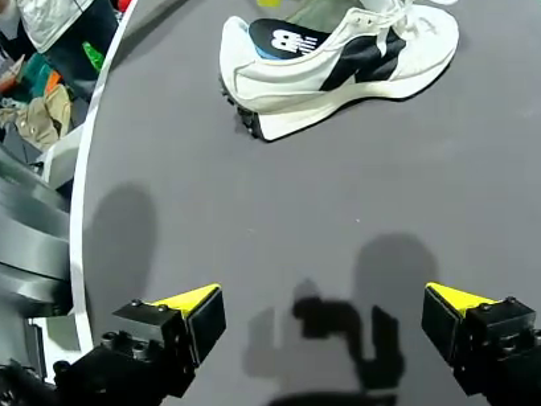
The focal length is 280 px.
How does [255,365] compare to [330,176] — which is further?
[330,176]

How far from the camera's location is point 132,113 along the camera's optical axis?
0.381 meters

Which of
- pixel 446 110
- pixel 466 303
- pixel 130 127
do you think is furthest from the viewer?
pixel 130 127

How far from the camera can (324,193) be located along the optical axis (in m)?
0.259

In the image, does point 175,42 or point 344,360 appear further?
point 175,42

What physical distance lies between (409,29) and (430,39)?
0.031 m

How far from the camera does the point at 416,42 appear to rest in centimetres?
22.8

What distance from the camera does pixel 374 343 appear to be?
203mm

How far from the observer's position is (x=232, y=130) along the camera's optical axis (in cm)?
31.3

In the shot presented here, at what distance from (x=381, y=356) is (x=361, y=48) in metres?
0.272

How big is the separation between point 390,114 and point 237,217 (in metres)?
0.193

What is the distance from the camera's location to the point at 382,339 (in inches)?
7.96

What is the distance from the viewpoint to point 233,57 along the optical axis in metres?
0.217

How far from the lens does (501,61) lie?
252 millimetres

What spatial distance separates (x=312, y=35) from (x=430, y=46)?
13.0 cm

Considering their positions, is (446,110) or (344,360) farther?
(446,110)

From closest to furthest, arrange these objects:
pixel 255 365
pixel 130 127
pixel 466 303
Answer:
1. pixel 466 303
2. pixel 255 365
3. pixel 130 127

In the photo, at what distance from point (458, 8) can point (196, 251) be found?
0.530 meters

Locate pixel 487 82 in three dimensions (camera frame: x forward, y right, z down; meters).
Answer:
(0.248, 0.265, -0.152)

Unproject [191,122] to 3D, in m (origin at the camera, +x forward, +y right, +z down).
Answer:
(0.335, -0.103, -0.099)

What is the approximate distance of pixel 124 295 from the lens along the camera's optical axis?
0.283m

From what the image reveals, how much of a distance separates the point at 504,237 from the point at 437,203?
0.262 feet

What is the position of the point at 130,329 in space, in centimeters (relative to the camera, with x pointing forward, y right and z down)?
(7.2, -4.5, 3.8)
